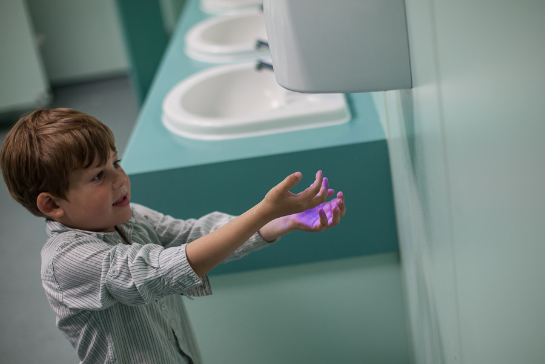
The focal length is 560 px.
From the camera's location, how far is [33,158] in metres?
0.64

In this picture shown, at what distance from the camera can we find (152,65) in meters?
2.69

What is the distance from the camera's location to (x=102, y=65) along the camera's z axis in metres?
3.49

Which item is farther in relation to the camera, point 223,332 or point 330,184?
point 330,184

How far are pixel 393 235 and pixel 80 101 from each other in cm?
256

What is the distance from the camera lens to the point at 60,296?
662mm

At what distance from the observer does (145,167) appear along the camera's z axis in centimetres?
105

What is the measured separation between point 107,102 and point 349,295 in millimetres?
2578

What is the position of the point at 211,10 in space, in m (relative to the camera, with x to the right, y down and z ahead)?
(-0.22, -0.63, 2.05)

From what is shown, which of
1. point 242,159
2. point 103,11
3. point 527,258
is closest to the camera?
point 527,258

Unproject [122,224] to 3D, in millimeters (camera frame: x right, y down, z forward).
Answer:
(-206, 58, 761)

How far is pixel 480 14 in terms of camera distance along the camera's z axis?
0.40 m

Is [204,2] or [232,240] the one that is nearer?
[232,240]

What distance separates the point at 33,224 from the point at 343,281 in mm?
781

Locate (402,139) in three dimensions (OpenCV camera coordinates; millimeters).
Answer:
(187, -61, 800)

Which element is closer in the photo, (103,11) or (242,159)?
(242,159)

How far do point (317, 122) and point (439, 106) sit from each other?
56 cm

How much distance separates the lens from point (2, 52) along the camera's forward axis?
2906 millimetres

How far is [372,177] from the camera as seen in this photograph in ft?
3.38

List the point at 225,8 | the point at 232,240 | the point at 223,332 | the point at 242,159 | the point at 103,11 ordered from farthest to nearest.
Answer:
the point at 103,11 → the point at 225,8 → the point at 242,159 → the point at 223,332 → the point at 232,240

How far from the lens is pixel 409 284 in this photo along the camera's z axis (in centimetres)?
88

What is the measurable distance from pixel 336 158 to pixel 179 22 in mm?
1227

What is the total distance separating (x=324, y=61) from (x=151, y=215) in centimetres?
35
